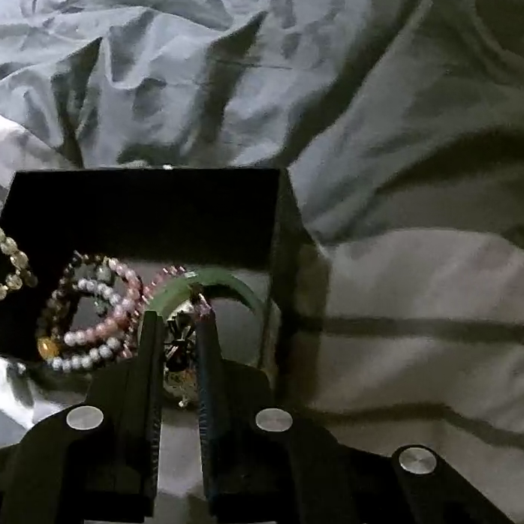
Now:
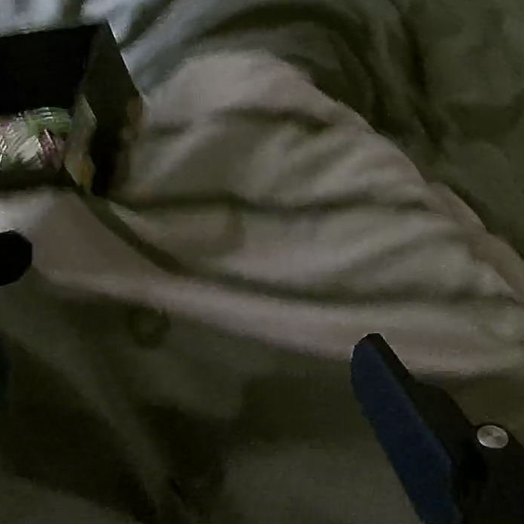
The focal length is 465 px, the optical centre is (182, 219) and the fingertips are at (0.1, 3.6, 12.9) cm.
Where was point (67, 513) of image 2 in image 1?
out of view
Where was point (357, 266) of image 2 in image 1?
out of view
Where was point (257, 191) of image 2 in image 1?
[476, 411]
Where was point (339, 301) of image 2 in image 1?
out of view
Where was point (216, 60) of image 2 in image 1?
[431, 234]
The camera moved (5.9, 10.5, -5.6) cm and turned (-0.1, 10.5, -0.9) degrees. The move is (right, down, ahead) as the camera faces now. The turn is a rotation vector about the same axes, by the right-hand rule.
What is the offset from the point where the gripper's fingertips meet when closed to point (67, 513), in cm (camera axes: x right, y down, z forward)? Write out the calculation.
Same point in image 1: out of view, so can't triangulate
Depth by eye ≈ 16.8 cm
Right of the camera ≈ -5.0 cm
Down from the camera ≈ 12.8 cm
Offset = (right, down, depth) - fingertips = (-5.0, 12.8, 16.8) - (0.1, 3.6, 12.9) = (-5.1, 9.2, 3.9) cm
Would closing now pinch that exact spot? no
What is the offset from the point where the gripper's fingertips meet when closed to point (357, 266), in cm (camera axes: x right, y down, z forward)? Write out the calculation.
Same point in image 1: out of view, so can't triangulate
Depth by eye ≈ 20.6 cm
Right of the camera ≈ 8.2 cm
Down from the camera ≈ 2.2 cm
Offset = (right, down, depth) - fingertips = (8.2, 2.2, 20.6) - (0.1, 3.6, 12.9) = (8.1, -1.4, 7.7) cm
Would closing now pinch that exact spot? no
